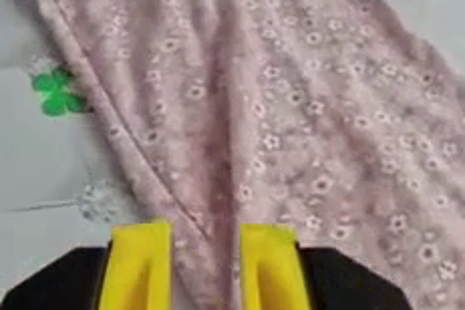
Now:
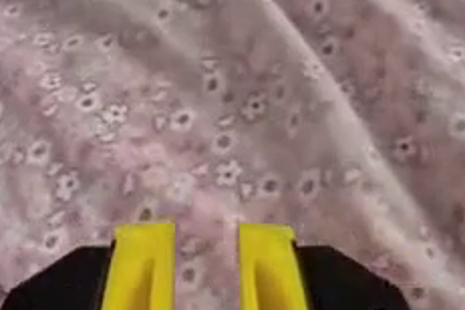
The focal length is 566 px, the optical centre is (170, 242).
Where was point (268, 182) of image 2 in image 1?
out of view
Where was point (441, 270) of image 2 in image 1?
out of view
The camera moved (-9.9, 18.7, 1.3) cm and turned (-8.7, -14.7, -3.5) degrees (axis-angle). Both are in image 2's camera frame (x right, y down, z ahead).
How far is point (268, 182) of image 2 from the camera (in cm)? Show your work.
In image 1: out of view, so can't triangulate
Depth ~ 25.0 cm
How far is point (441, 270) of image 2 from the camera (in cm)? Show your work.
In image 1: out of view, so can't triangulate
Depth ~ 22.9 cm
